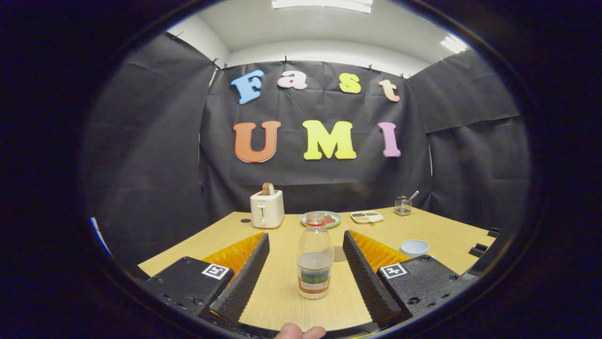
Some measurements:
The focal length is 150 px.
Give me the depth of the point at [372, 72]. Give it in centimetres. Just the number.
104.4
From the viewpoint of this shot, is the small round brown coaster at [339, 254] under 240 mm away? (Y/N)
N
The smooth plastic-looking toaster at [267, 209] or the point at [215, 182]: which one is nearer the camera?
smooth plastic-looking toaster at [267, 209]
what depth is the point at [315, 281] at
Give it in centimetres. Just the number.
20.4
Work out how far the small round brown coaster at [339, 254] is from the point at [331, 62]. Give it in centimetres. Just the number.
157.5
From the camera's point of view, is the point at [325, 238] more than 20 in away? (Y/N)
N
